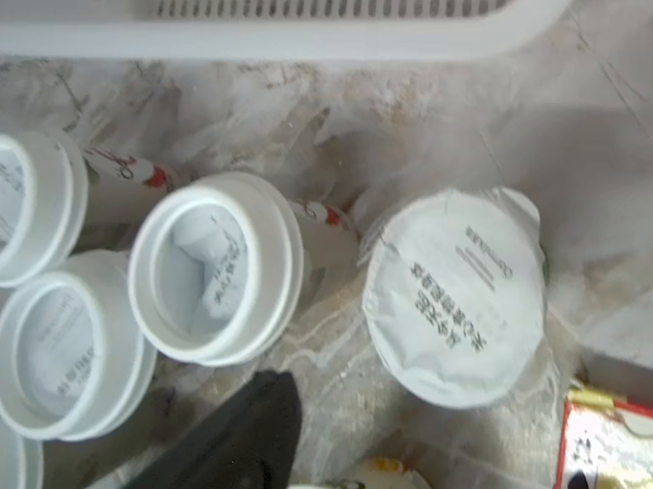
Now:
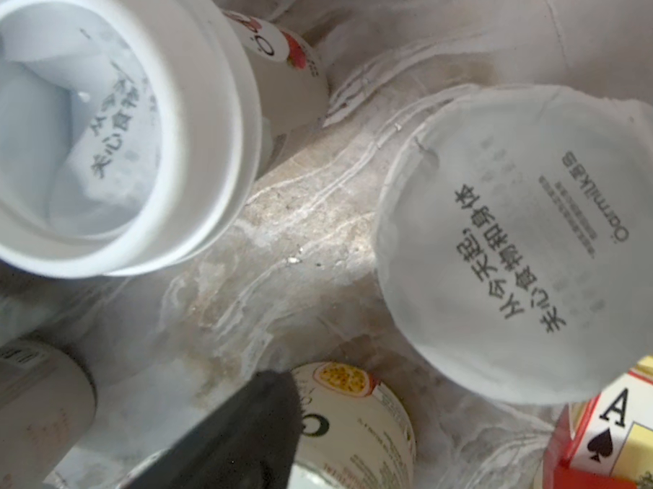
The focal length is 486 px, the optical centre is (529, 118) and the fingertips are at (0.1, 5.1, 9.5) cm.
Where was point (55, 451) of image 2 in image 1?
out of view
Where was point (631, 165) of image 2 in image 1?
[503, 225]
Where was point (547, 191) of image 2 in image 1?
[461, 255]
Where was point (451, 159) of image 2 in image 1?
[405, 248]
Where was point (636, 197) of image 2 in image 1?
[511, 245]
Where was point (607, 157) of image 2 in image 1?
[488, 224]
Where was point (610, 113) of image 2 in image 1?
[483, 196]
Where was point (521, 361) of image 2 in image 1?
[463, 375]
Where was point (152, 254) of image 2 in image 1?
[240, 344]
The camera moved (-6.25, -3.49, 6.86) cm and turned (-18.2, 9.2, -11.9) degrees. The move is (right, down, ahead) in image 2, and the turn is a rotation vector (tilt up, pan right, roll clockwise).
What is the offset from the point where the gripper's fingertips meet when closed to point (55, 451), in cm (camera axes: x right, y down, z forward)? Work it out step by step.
In image 1: out of view, so can't triangulate
Depth ≈ 18.4 cm
Right of the camera ≈ -18.0 cm
Down from the camera ≈ 11.8 cm
Offset = (right, down, depth) - fingertips = (-18.0, 11.8, 18.4) - (0.1, 5.1, 9.5) = (-18.1, 6.7, 8.9) cm
Between the fingers? no
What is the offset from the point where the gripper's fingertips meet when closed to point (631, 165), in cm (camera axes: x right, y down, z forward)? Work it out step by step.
In image 1: (503, 225)
Lens distortion: small
With the camera's turn undone = (503, 225) rotated by (18.2, -9.2, 11.9) degrees = (419, 54)
Parallax in x = 419 - 631 = -212 px
Pixels from centre = 419 - 529 = -110 px
Depth = (focal length · move right - pixels from centre · move ahead) / parallax = (486 · (-6.25) - (-110) · 6.86) / (-212) = (-3037.5 - (-754.6)) / (-212) = -2282.9 / (-212) = 10.8 cm
Right of the camera = (x - centre x) · depth / focal length = (631 - 529) · 10.8 / 486 = 2.3 cm
Down from the camera = (y - centre y) · depth / focal length = (165 - 118) · 10.8 / 486 = 1.0 cm
Offset = (right, down, depth) - fingertips = (2.3, 1.0, 10.8) - (0.1, 5.1, 9.5) = (2.2, -4.1, 1.3) cm
Between the fingers? no
